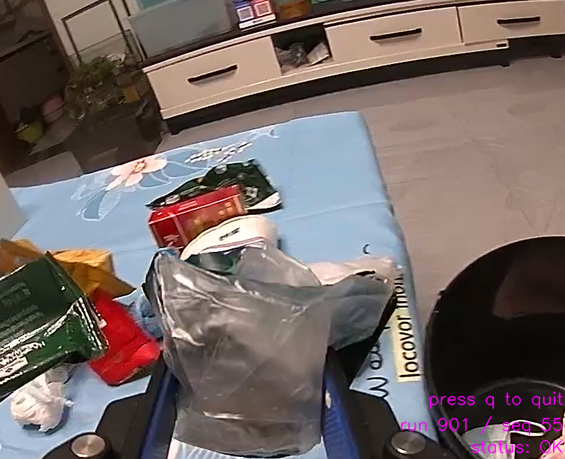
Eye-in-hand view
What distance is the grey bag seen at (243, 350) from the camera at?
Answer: The camera is 3.8 inches from the grey bag seen at (243, 350).
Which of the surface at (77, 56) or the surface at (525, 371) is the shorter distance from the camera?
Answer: Should be the surface at (525, 371).
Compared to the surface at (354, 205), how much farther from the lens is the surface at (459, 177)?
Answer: Around 29.3 inches, I think.
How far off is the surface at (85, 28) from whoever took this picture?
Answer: Its depth is about 79.1 inches.
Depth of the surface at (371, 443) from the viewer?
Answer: The depth is 3.1 inches.
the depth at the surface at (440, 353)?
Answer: Estimated at 11.2 inches.
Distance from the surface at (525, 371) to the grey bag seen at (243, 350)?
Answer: About 15.6 inches, straight-line.
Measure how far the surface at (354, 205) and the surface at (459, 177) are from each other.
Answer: Best guess: 34.3 inches.
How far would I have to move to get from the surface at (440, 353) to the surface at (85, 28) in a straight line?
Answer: It comes to 93.8 inches.
